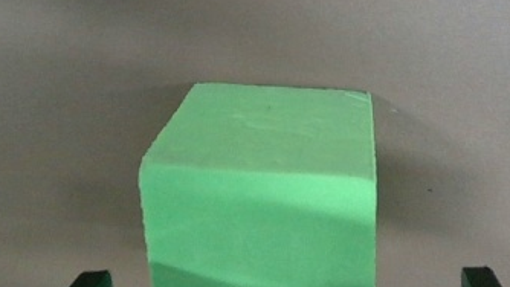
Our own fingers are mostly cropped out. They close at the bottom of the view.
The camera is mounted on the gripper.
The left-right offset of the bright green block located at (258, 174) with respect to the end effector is 0.6 cm left.
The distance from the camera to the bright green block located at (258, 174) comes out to 14.3 cm.
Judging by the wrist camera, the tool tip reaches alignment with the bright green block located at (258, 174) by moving up.
